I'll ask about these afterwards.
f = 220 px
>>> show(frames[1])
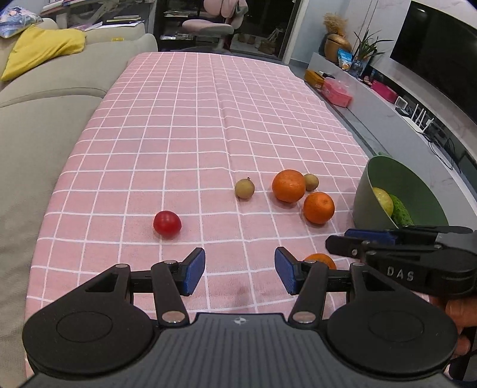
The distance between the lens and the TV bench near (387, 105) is 55.0in.
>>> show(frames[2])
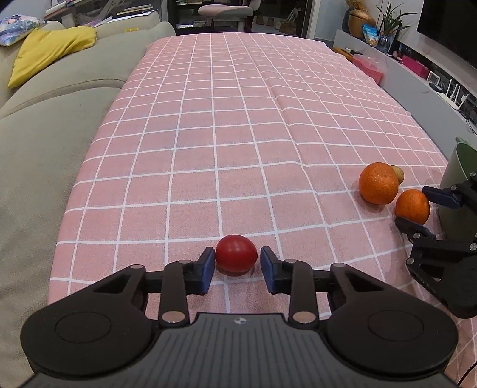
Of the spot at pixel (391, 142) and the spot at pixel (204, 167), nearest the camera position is the spot at pixel (204, 167).
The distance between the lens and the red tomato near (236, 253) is 6.1in.
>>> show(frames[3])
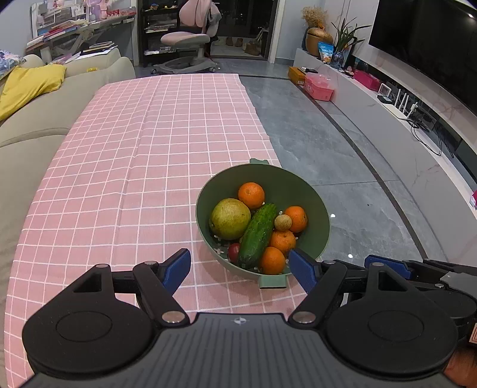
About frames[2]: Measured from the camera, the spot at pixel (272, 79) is 14.8in away.
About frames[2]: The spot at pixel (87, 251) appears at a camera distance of 6.6in.
